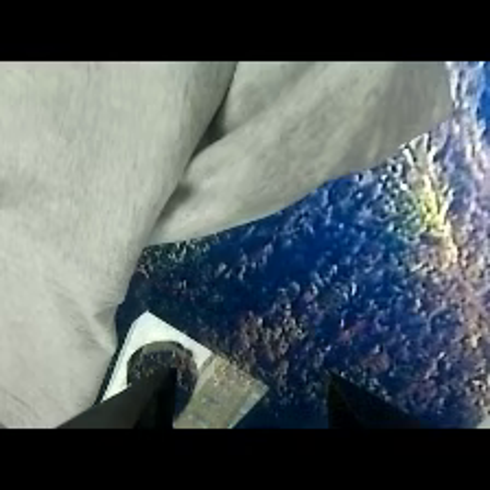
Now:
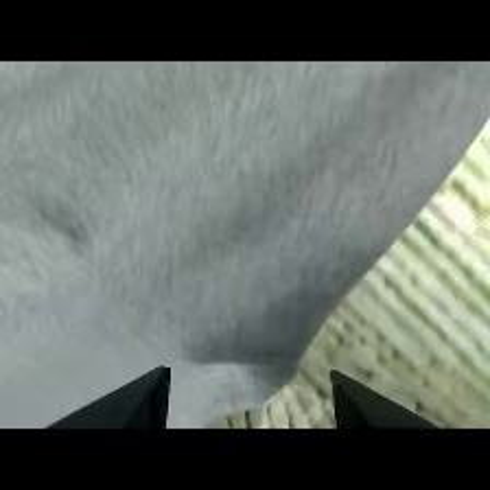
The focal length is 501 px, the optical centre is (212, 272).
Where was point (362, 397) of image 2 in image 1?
on the gripper
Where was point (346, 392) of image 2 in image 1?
on the gripper
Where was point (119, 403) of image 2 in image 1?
on the gripper
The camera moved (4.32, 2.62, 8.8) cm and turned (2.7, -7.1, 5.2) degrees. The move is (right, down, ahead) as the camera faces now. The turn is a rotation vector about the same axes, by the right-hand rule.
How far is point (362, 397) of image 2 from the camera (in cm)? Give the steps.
Match in image 1: it moves with the camera, so can't triangulate
Estimated depth ≈ 13.6 cm
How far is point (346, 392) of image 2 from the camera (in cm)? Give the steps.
Match in image 1: it moves with the camera, so can't triangulate
Estimated depth ≈ 14.2 cm
